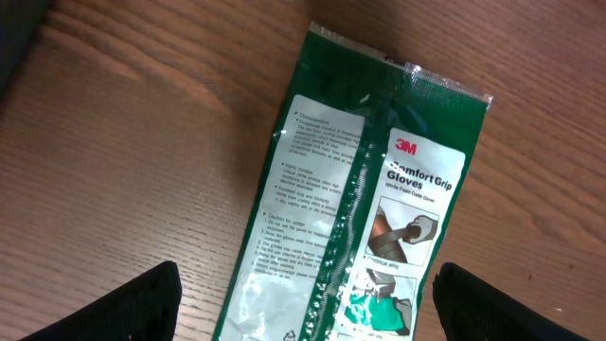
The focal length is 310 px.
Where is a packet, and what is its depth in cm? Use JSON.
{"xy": [380, 122], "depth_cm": 20.8}
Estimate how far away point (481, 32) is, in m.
0.233
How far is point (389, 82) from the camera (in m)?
0.212
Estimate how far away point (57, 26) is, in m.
0.188
